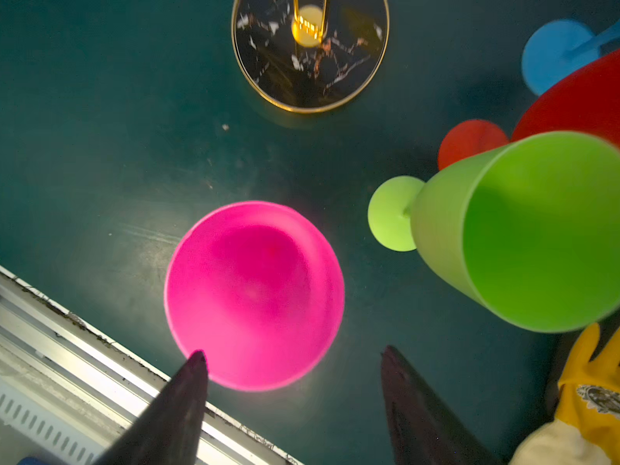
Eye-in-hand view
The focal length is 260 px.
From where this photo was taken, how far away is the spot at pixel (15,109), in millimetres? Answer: 259 millimetres
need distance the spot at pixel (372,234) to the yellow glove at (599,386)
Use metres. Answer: 0.255 metres
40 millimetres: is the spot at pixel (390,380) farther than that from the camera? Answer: Yes
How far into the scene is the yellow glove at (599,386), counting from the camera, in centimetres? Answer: 29.1 centimetres
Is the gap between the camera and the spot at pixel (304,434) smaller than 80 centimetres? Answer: Yes
